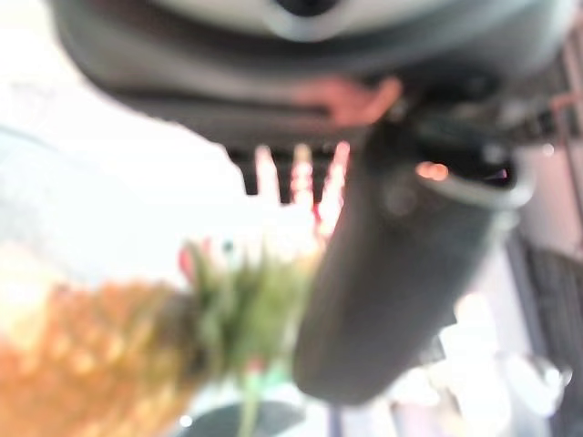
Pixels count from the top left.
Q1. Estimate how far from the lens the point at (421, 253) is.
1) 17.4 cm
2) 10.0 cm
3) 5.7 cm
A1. 3

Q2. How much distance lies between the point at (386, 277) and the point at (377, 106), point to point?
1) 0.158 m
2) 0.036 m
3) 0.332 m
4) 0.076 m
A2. 2

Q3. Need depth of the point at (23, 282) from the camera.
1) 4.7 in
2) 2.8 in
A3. 1

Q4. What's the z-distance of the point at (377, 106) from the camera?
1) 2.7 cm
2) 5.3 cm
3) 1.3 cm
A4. 2

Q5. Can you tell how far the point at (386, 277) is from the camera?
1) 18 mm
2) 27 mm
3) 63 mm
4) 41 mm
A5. 3

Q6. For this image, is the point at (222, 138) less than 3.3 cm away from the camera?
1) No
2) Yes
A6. 1

